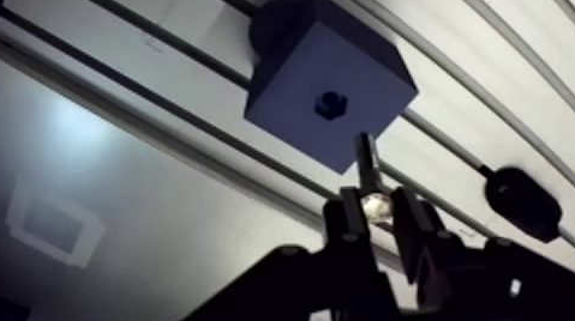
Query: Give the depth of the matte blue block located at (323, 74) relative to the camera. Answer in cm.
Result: ~25.5 cm
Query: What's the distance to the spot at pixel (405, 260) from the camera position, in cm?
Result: ~15.3 cm
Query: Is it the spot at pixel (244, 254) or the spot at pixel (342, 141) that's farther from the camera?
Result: The spot at pixel (244, 254)
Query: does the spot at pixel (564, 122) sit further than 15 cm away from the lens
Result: Yes
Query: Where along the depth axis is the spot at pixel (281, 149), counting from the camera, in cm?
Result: ~37.0 cm
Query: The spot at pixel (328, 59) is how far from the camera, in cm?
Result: ~25.0 cm
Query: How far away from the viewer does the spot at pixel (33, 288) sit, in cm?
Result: ~47.6 cm
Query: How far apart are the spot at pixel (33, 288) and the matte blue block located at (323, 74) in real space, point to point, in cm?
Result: ~44.1 cm
